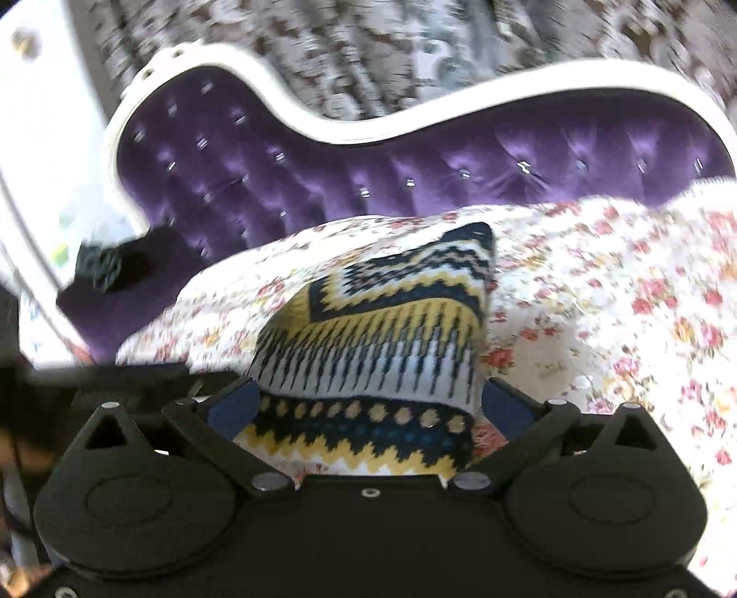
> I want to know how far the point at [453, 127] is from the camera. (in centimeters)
~45.3 cm
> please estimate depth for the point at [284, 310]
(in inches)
~13.3 in
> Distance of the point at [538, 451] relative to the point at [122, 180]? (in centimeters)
~83.2 cm
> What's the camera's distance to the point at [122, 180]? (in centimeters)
~56.5 cm
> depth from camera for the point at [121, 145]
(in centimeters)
~54.7 cm
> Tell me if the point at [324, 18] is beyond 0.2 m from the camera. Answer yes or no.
Yes
